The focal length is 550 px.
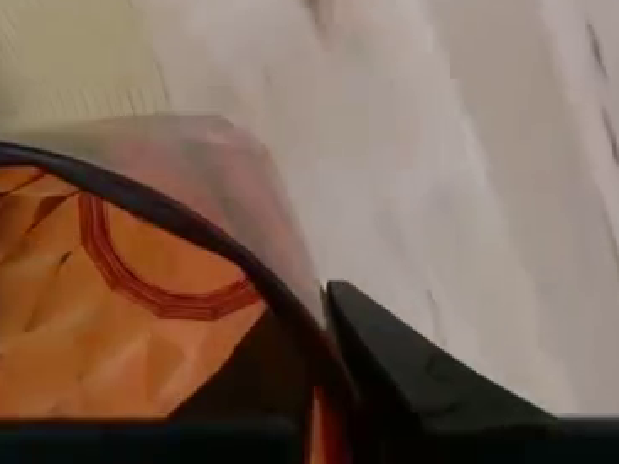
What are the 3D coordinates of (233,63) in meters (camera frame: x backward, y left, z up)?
(-0.233, 0.033, 0.073)

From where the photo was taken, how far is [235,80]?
23.5 cm

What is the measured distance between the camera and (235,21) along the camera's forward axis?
8.95 inches

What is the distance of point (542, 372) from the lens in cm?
29.0

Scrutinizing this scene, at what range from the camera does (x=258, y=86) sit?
23.7 centimetres

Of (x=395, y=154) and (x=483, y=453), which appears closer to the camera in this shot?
(x=483, y=453)

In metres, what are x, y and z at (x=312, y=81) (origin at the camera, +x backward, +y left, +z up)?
(-0.237, -0.001, 0.066)

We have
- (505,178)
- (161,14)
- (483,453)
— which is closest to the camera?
(483,453)

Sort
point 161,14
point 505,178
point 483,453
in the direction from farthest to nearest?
1. point 505,178
2. point 161,14
3. point 483,453

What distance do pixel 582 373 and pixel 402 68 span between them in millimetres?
181

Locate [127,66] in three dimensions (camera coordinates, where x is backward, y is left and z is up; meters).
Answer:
(-0.230, 0.080, 0.072)

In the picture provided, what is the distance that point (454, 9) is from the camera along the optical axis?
231 millimetres

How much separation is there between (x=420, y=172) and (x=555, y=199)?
0.211ft

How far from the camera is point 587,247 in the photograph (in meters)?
0.269

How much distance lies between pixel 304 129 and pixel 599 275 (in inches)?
6.25

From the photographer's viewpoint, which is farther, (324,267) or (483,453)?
(324,267)

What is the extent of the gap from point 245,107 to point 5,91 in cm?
10.6

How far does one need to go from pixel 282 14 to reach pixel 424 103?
7.3cm

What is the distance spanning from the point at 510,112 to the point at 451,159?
0.105 feet

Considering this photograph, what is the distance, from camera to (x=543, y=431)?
0.039m

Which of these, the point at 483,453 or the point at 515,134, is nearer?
the point at 483,453

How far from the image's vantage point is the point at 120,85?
0.232 meters

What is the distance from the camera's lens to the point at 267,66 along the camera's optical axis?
0.234 metres
